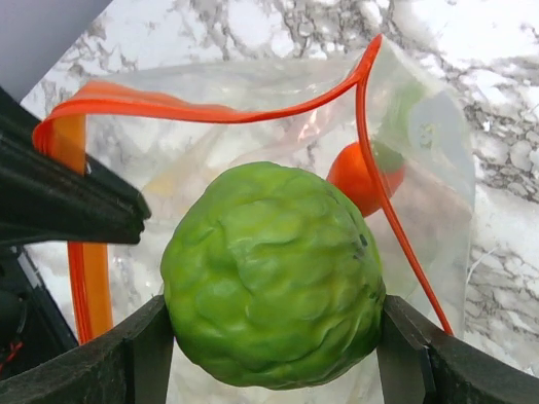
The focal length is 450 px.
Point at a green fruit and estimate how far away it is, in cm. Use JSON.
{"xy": [270, 266], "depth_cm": 11.3}
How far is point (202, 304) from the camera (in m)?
0.12
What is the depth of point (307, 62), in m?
0.43
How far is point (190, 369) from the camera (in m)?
0.39
